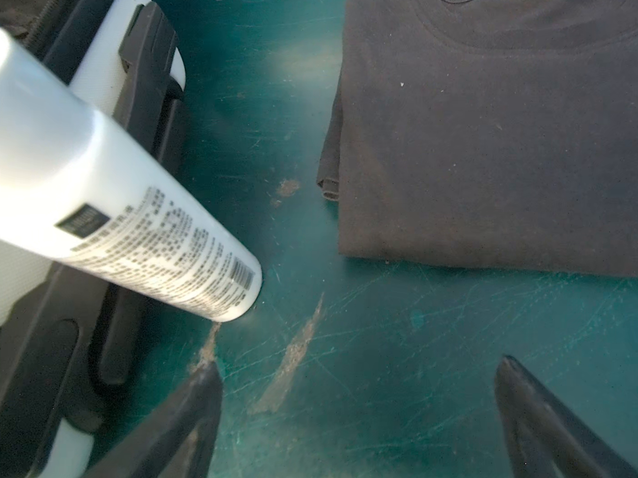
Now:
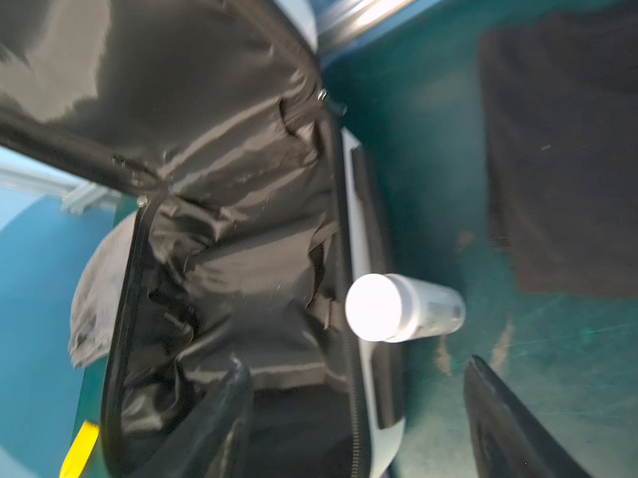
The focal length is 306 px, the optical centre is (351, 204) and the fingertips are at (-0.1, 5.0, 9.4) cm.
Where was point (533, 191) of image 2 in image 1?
[380, 123]
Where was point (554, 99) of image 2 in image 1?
[417, 40]
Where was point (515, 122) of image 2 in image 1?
[374, 53]
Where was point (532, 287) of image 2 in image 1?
[358, 242]
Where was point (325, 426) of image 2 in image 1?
out of view
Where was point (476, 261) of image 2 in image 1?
[295, 218]
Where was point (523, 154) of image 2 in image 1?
[376, 84]
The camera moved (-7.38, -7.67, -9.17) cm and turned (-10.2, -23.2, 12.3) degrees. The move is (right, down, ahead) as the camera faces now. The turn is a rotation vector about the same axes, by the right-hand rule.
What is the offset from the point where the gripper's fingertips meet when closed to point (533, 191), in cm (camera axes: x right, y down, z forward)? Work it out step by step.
Same point in image 1: (380, 123)
Lens distortion: small
Corrected for the turn = (380, 123) rotated by (10.2, 23.2, -12.3) degrees = (495, 26)
Shift in y = 26 - 191 = -165 px
Pixels from centre = 26 - 204 = -178 px
Depth = (focal length × move down - pixels from centre × move ahead) / shift = (306 × (-7.67) - (-178) × (-9.17)) / (-165) = (-2347.02 - 1632.26) / (-165) = -3979.28 / (-165) = 24.1 cm
Right of the camera = (x - centre x) × depth / focal length = (533 - 351) × 24.1 / 306 = 14.3 cm
Down from the camera = (y - centre y) × depth / focal length = (191 - 204) × 24.1 / 306 = -1.0 cm
From the fingertips = (right, down, depth) - fingertips = (14.3, -1.0, 24.1) - (-0.1, 5.0, 9.4) = (14.4, -6.0, 14.7) cm
Would closing now pinch that exact spot? no
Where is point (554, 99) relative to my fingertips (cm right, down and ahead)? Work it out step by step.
Same point in image 1: (417, 40)
Lens distortion: small
Corrected for the turn = (417, 40) rotated by (10.2, 23.2, -12.3) degrees = (529, -110)
Shift in y = -110 - 99 = -209 px
Pixels from centre = -110 - 204 = -314 px
Depth = (focal length × move down - pixels from centre × move ahead) / shift = (306 × (-7.67) - (-314) × (-9.17)) / (-209) = (-2347.02 - 2879.38) / (-209) = -5226.4 / (-209) = 25.0 cm
Right of the camera ≈ 16.6 cm
Down from the camera ≈ -8.1 cm
From the fingertips = (right, down, depth) - fingertips = (16.6, -8.1, 25.0) - (-0.1, 5.0, 9.4) = (16.7, -13.1, 15.6) cm
Would closing now pinch that exact spot? no
